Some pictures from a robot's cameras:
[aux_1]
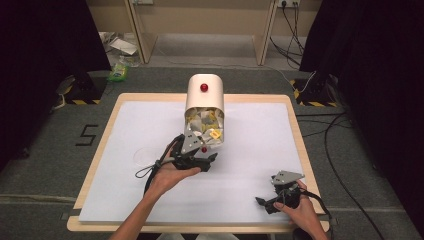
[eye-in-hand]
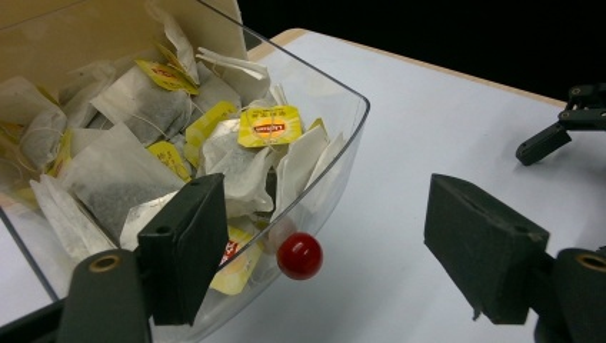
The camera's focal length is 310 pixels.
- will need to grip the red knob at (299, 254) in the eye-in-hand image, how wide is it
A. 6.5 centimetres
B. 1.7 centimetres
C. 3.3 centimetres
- B. 1.7 centimetres
